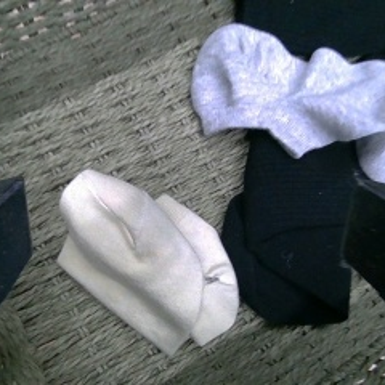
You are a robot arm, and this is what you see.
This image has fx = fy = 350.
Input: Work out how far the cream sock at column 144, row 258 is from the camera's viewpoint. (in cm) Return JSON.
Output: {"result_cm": 15.6}
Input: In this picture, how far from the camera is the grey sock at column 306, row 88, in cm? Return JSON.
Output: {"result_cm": 20.1}
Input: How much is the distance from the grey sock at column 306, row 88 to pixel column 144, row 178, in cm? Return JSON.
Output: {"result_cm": 10.4}
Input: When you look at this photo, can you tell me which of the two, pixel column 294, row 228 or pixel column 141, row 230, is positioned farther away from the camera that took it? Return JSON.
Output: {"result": "pixel column 294, row 228"}
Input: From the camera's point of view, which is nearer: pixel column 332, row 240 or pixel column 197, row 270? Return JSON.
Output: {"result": "pixel column 197, row 270"}
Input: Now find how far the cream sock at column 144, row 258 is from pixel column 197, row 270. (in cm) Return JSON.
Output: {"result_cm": 2.7}
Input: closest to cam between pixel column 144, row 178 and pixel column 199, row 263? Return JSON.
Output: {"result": "pixel column 199, row 263"}
